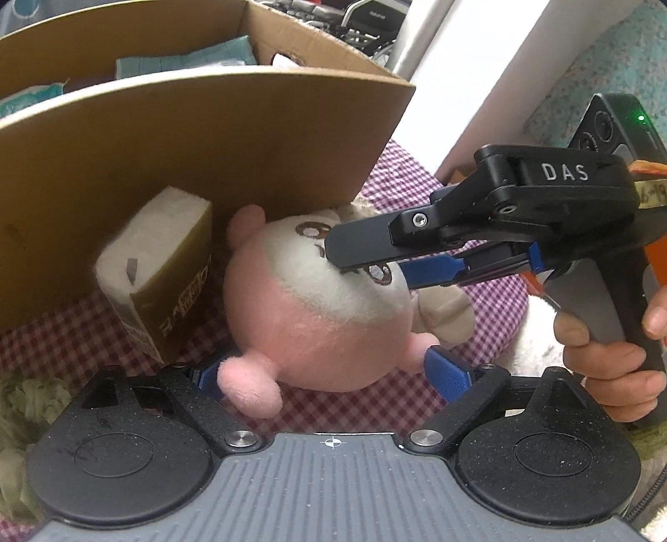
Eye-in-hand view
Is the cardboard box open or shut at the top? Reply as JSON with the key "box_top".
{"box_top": "open"}
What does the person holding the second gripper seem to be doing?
Picking up a plush toy
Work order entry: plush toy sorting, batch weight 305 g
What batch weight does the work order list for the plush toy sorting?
305 g
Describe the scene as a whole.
Two black and grey grippers with blue pads are at work around a round pink and white plush toy on a checked cloth. One runs along the bottom of the view, and the other, marked DAS, is held by a hand on the right. Behind the toy stands a cardboard box, with a small packet leaning against it.
Which is the more faraway one, the cardboard box at x=208, y=138 or the spot at x=158, y=267?
the cardboard box
